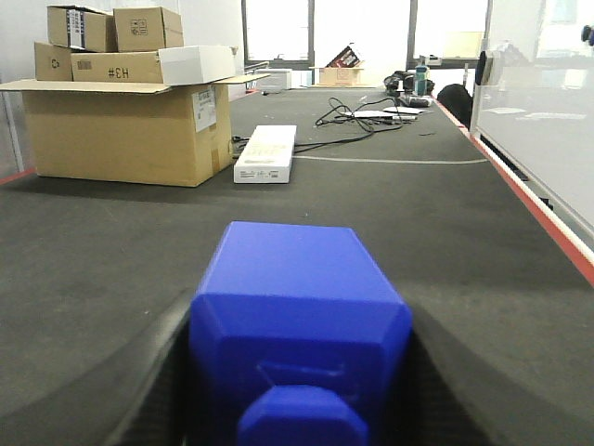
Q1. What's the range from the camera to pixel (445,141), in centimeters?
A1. 158.6 centimeters

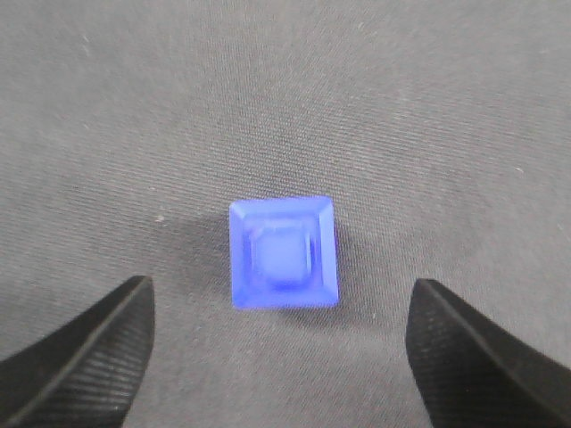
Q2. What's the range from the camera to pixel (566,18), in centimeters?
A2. 27.4 centimeters

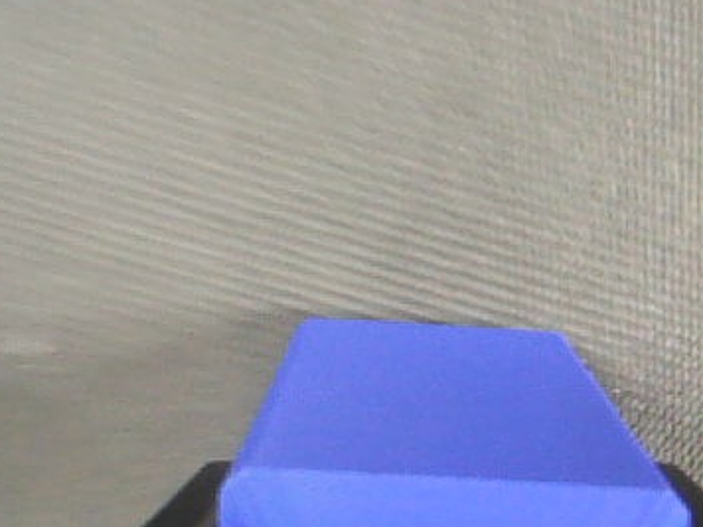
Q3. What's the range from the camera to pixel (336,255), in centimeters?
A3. 18.8 centimeters

